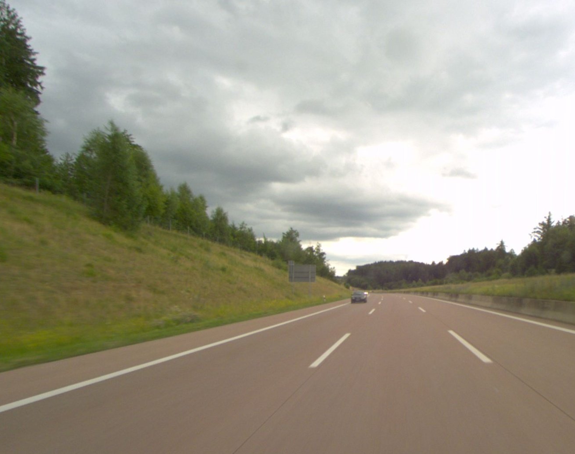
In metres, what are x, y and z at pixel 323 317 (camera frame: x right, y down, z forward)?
(2.27, 5.40, 23.65)

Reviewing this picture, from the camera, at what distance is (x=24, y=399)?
7.83 m

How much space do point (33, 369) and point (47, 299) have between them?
10.2 metres

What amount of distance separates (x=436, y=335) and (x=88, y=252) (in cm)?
2575

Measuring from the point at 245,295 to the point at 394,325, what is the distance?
25.6 m

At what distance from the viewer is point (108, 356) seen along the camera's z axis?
1274 cm

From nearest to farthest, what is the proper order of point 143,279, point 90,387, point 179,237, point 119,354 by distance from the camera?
point 90,387
point 119,354
point 143,279
point 179,237

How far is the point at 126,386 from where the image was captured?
817cm

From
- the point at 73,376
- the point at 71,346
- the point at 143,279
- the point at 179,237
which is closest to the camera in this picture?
the point at 73,376

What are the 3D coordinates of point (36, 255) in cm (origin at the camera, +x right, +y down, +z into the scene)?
(-1263, 188, 2583)

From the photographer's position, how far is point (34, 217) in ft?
109

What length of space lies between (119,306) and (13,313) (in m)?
5.70

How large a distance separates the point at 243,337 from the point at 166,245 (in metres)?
33.3

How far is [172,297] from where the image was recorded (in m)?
28.4

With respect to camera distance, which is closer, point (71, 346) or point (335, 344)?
point (335, 344)

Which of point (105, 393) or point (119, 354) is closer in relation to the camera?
point (105, 393)

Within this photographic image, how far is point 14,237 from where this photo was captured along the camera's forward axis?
2695 cm

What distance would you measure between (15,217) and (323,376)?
29028 mm

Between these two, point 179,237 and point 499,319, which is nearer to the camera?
point 499,319

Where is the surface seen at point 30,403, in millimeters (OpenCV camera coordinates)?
(-3969, 2928, 7451)

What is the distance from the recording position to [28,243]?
27.2 meters

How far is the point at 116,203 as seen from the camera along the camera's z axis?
42.7m

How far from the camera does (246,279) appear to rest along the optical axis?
1975 inches
